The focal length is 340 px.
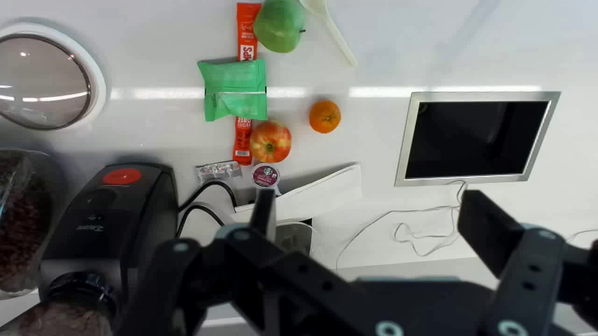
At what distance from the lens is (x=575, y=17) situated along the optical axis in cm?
56.1

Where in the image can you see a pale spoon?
[338,38]

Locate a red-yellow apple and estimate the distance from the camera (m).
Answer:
(271, 141), 0.529 m

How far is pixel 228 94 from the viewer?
0.510m

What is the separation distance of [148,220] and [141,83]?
8.30 inches

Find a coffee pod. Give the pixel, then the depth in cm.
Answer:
[264, 176], 56.2 cm

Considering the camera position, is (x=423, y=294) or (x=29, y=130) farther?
(x=29, y=130)

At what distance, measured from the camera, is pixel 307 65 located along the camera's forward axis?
0.537m

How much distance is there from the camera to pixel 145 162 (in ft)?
1.882

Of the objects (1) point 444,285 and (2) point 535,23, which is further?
(2) point 535,23

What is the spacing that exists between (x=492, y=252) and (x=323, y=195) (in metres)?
0.504

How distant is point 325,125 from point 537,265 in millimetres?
467

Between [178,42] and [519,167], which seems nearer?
[178,42]

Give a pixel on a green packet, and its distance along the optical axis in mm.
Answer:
(236, 91), 510 mm

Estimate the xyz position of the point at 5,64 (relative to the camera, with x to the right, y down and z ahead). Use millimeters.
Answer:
(-412, -146, 477)

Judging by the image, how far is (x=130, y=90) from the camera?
0.518m

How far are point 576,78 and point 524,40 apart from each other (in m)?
0.139

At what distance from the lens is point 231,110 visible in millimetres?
522

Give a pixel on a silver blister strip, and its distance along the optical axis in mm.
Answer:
(218, 171), 594 mm

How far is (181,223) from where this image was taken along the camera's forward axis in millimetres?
615

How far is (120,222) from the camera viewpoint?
0.423 meters

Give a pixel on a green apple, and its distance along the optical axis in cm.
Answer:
(279,28), 45.0 cm

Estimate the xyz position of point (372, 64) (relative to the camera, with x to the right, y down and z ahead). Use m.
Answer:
(0.113, -0.169, 0.550)
